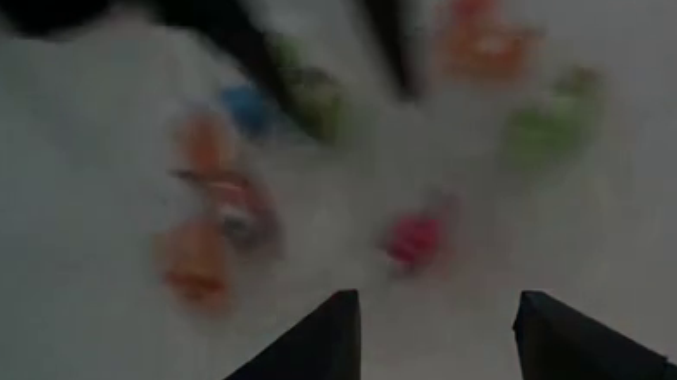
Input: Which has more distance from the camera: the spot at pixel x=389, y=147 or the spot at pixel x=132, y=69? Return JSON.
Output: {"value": "spot at pixel x=132, y=69"}
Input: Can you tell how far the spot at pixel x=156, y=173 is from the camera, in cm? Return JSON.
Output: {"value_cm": 30}
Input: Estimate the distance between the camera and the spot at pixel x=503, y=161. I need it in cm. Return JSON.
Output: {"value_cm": 24}
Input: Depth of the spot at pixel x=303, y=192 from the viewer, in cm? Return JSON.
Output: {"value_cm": 26}
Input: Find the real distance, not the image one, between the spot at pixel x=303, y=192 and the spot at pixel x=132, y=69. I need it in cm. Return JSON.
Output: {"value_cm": 18}
